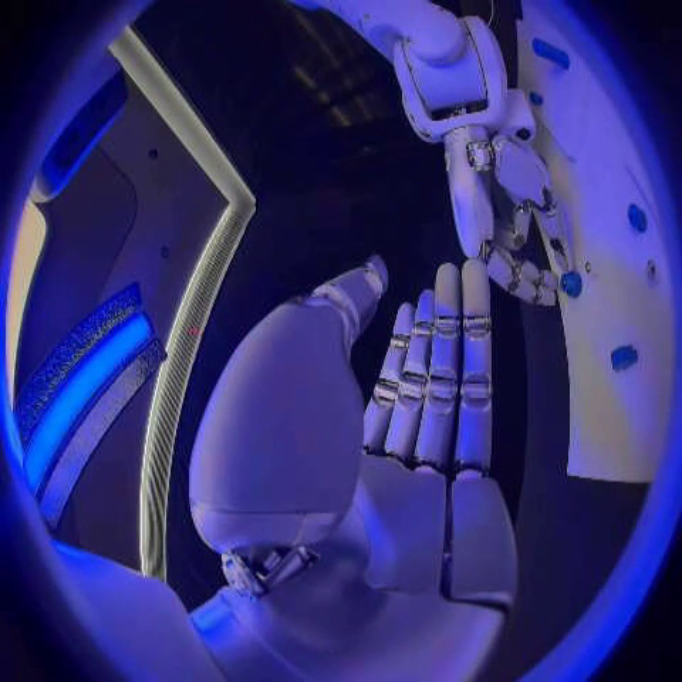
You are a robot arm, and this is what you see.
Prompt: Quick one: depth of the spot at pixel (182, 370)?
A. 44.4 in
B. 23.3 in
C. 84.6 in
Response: A

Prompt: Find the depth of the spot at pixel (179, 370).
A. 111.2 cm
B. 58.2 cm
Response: A

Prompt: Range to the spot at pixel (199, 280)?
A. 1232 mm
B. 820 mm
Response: A

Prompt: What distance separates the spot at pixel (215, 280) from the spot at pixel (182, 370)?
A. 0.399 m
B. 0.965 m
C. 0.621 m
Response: C

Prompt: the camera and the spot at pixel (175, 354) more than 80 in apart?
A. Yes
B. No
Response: B

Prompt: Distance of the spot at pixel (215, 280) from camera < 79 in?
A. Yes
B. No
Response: A

